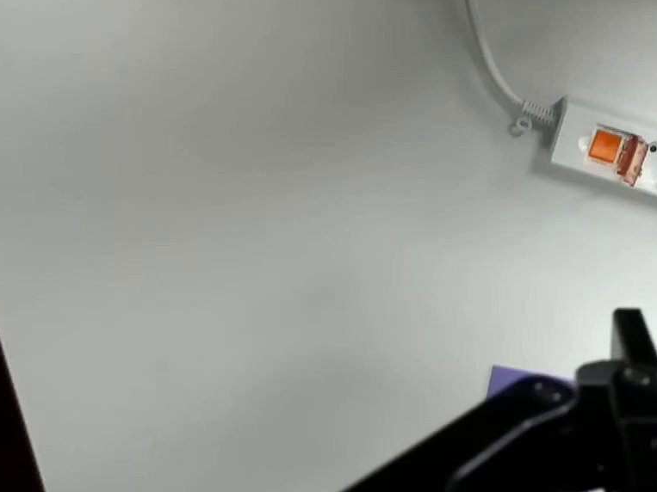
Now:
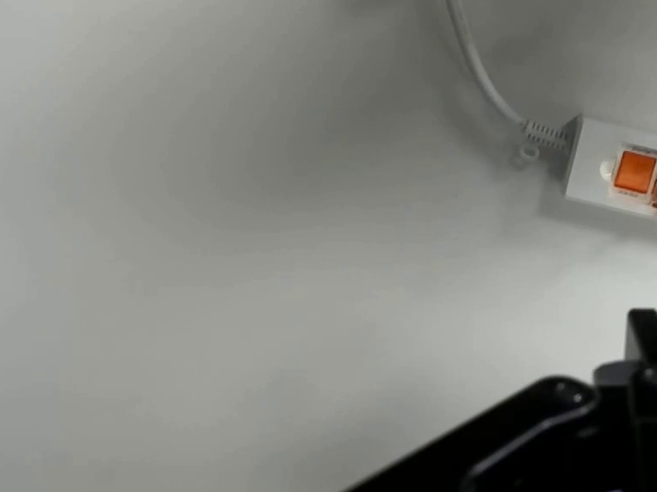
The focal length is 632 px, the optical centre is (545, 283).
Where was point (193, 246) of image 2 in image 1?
[244, 183]
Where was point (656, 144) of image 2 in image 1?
[622, 126]
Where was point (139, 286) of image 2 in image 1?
[196, 214]
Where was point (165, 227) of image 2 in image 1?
[222, 166]
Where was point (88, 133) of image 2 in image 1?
[161, 86]
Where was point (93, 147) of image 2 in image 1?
[165, 97]
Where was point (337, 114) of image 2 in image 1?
[370, 84]
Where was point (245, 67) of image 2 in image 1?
[298, 41]
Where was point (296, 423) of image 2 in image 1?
[321, 332]
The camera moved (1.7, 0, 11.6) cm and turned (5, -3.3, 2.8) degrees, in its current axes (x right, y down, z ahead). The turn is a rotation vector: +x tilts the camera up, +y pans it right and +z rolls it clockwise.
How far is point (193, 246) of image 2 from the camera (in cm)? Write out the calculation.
Same point in image 1: (244, 183)
Lens distortion: small
Without the rotation = (244, 183) rotated by (-5, 3.3, -2.8) degrees = (287, 254)
Shift in x = 287 − 193 = 94 px
Pixels from centre = 287 − 545 = -258 px
Depth = (focal length × move right − pixels from centre × move ahead) / shift = (632 × 1.7 − (-258) × 11.6) / 94 = (1074.4 − (-2992.8)) / 94 = 4067.2 / 94 = 43.3 cm
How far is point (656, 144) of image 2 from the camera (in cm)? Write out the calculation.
Same point in image 1: (622, 126)
Lens distortion: small
Without the rotation = (622, 126) rotated by (-5, 3.3, -2.8) degrees = (651, 178)
Shift in y = 178 − 144 = 34 px
Pixels from centre = 178 − 283 = -105 px
Depth = (focal length × move down − pixels from centre × move ahead) / shift = (632 × 0 − (-105) × 11.6) / 34 = (0 − (-1218)) / 34 = 1218 / 34 = 35.8 cm
